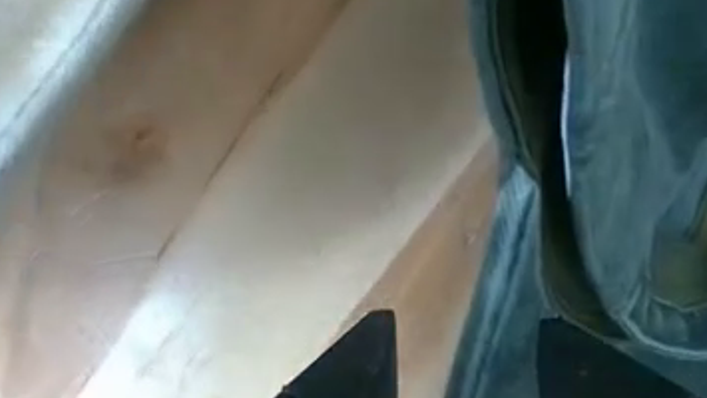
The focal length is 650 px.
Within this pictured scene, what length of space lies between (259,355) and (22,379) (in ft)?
0.184

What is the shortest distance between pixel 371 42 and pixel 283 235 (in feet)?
0.159

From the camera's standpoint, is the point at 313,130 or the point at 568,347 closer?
the point at 568,347

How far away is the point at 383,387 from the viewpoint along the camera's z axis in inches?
3.25

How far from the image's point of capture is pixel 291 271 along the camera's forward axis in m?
0.157

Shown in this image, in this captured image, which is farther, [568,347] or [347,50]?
[347,50]

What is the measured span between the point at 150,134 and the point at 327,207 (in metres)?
0.041

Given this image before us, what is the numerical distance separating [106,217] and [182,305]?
2.7cm

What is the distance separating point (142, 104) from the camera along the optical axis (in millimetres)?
141

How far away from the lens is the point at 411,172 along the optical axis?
0.495 feet

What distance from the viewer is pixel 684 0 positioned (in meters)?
0.123

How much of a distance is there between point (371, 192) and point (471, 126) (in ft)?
0.091

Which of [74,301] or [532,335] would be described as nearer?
[532,335]

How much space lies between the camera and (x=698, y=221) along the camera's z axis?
0.148 meters

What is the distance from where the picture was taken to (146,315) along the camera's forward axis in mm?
158

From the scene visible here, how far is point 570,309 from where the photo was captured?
0.398 feet

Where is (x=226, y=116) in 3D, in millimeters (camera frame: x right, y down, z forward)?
(-27, -18, 143)

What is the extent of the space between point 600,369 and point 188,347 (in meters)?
0.110

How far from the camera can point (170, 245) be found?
15.2 centimetres

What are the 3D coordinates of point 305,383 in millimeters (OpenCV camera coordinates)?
(-6, 22, 77)

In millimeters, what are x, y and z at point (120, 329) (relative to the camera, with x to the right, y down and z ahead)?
(-55, 31, 158)
